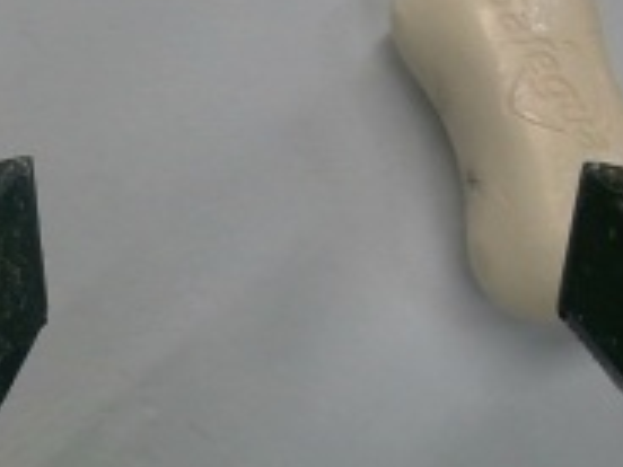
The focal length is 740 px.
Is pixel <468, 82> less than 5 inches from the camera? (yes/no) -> No.
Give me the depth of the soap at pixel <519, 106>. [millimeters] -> It's 166 millimeters away.
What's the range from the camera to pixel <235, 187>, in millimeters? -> It's roughly 183 millimeters from the lens.
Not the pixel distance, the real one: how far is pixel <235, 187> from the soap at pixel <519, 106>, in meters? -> That's roughly 0.069 meters.
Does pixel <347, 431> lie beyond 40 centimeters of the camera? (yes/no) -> No.
